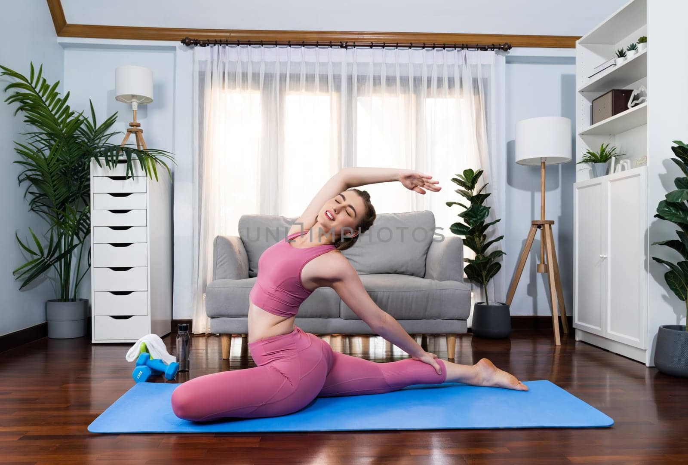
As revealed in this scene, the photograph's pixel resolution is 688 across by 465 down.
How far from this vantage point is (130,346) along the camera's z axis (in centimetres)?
336

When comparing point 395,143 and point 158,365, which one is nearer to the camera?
point 158,365

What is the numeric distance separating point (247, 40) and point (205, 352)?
2.48 metres

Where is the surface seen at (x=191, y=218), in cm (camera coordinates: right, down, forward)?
(-125, -11, 404)

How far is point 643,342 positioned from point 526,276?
4.84ft

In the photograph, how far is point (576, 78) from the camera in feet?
12.4

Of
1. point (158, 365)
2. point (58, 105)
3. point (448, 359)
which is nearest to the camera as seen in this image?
point (158, 365)

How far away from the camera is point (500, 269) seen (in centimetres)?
397

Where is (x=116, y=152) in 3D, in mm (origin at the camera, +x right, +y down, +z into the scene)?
(-1564, -552, 3402)

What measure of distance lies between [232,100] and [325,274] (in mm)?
2711

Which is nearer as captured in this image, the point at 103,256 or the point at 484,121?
the point at 103,256

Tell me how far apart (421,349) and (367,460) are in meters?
0.63

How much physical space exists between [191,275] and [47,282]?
3.42 feet

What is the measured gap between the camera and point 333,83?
13.4 feet

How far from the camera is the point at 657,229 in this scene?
9.11 ft

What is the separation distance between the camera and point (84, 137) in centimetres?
393

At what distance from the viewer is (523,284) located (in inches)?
165

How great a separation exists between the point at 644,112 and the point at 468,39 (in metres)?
1.62

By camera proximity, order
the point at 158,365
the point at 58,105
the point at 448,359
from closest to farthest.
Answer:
the point at 158,365 < the point at 448,359 < the point at 58,105

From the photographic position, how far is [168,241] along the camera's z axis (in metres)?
3.96

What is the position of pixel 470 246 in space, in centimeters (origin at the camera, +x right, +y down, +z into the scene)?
(97, 11, 380)

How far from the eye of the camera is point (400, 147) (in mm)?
4078

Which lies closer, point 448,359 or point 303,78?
point 448,359
